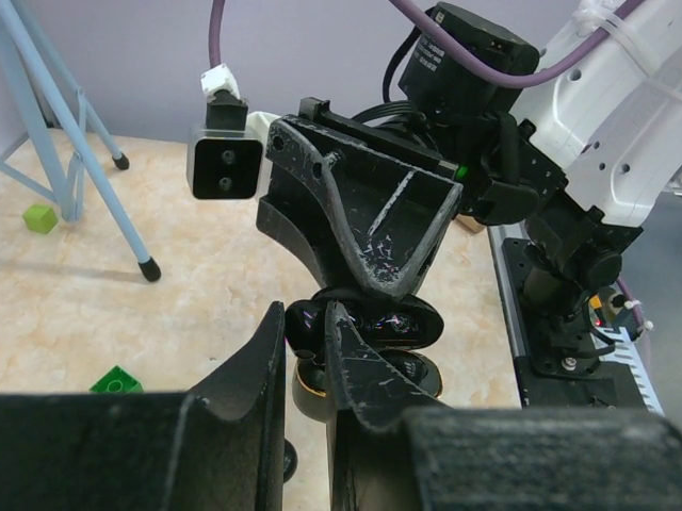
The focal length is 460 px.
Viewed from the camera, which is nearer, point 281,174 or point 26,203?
point 281,174

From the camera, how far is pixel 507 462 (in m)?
0.032

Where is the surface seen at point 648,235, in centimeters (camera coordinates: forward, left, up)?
(65.2, -41.6, 2.7)

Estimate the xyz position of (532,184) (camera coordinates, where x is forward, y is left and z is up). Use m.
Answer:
(0.330, -0.133, 0.049)

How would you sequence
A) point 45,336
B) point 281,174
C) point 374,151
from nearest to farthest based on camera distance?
point 374,151 < point 281,174 < point 45,336

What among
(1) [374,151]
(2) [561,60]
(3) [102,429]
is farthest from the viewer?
(2) [561,60]

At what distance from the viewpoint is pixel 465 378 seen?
1.531 feet

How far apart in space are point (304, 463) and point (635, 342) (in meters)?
0.382

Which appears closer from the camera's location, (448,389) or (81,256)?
(448,389)

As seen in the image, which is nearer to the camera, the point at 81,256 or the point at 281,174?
the point at 281,174

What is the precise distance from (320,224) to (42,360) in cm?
36.0

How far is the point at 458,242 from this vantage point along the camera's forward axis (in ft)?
2.004

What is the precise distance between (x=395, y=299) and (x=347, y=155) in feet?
0.297

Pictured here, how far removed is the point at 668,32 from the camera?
0.982ft

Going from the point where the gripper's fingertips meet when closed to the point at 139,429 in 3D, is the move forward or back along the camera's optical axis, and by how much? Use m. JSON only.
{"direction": "back", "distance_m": 0.117}

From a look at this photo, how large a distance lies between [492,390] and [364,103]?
0.452 meters

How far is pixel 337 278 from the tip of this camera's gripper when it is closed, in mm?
60

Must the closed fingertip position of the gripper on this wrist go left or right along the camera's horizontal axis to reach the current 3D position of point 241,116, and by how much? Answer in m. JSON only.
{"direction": "left", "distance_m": 0.048}

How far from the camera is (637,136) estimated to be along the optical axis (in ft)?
1.249

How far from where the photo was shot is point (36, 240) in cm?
54.3

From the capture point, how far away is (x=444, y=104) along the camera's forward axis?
28.1 cm

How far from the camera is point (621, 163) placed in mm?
393

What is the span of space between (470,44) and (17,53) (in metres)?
0.405

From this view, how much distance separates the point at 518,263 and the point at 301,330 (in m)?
0.489

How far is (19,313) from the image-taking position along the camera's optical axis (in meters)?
0.465

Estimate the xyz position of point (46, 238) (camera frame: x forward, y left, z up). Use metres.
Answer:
(0.546, 0.368, 0.021)

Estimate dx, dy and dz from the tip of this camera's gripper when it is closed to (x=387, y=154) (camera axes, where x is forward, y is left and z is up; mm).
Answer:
(75, -33, 68)
